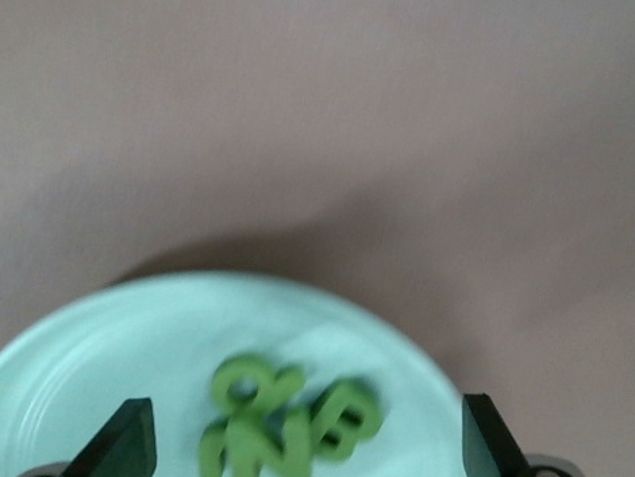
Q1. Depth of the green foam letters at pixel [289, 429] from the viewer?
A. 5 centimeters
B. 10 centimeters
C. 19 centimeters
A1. C

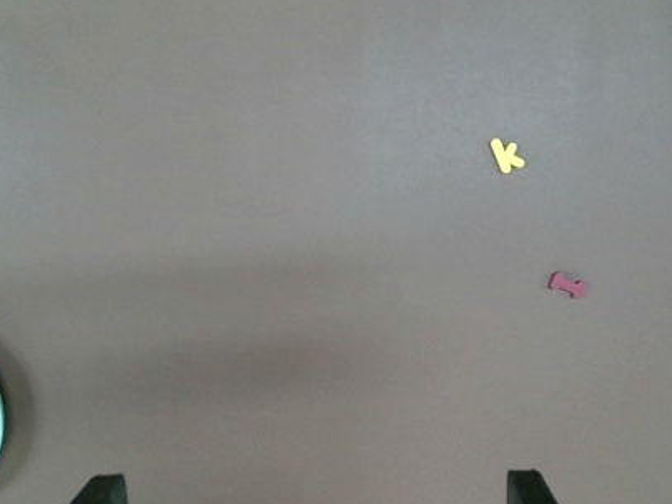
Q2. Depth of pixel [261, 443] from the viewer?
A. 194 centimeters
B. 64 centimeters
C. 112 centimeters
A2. B

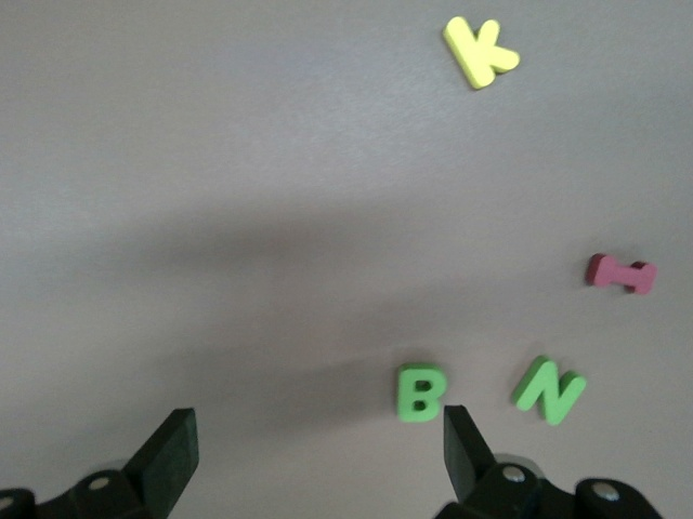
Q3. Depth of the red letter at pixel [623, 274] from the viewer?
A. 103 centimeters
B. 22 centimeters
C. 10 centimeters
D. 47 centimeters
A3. B

